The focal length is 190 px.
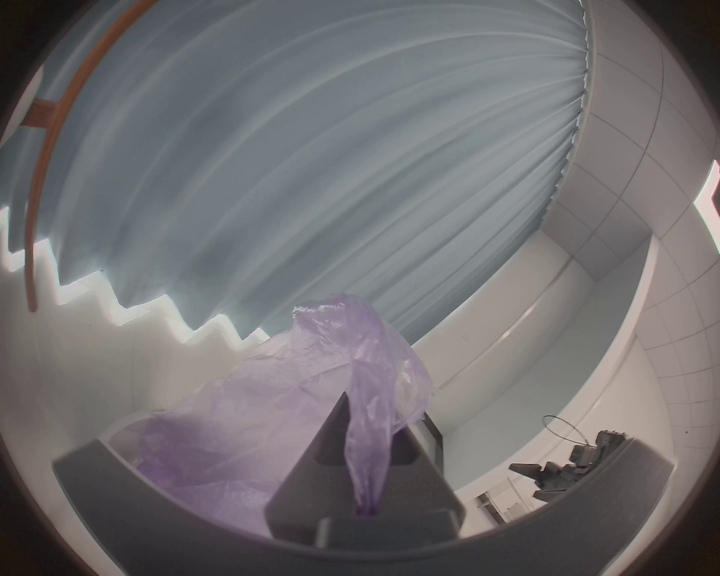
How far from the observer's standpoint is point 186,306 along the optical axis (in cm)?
43.7

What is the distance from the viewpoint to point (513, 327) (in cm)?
181.5

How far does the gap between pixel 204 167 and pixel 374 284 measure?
0.713 meters

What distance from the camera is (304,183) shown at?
40.5 cm

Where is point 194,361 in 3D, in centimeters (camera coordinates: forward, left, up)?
(43.3, 47.4, -21.1)

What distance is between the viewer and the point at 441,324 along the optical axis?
6.749 feet

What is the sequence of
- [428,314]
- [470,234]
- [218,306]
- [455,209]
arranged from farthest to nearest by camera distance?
[428,314], [470,234], [455,209], [218,306]

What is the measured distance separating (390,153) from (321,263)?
0.371 metres

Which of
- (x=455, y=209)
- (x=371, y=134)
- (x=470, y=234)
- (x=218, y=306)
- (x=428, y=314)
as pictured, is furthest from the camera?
(x=428, y=314)

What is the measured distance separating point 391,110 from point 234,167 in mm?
375

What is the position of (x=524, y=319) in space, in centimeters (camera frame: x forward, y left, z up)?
(179.8, -188.8, -35.8)

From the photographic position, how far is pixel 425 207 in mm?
670

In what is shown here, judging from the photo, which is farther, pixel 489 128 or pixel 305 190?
pixel 489 128

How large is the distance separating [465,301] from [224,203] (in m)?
2.277

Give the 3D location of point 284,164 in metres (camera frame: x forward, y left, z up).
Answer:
(0.375, 0.169, 0.278)

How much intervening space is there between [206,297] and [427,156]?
2.590 feet

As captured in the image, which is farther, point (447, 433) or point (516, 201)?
point (447, 433)

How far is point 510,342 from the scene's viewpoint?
178.3 cm

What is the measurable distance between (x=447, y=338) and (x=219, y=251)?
2163mm

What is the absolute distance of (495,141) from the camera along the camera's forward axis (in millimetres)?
562

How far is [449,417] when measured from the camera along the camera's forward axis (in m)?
1.737

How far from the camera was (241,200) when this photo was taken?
0.383 m

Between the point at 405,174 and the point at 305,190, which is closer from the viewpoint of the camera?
the point at 305,190
